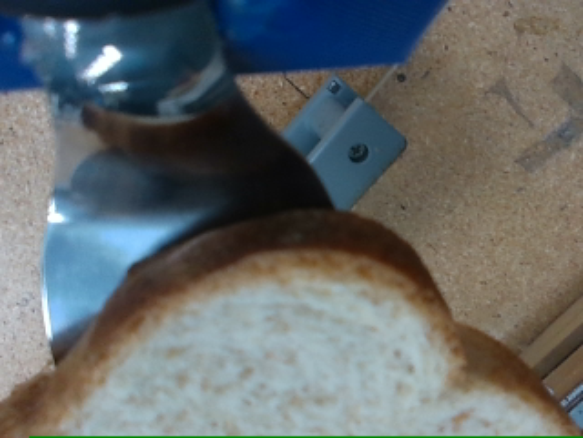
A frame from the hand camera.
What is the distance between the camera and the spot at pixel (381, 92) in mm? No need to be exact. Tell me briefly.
The camera is 243 mm from the spot at pixel (381, 92).

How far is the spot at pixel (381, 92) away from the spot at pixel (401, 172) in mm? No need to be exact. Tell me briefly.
38 mm or so.

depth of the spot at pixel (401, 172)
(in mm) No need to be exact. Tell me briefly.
257 mm.

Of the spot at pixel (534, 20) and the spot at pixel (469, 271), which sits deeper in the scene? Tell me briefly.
The spot at pixel (469, 271) is the more distant one.

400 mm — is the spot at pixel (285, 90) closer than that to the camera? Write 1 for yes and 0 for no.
1

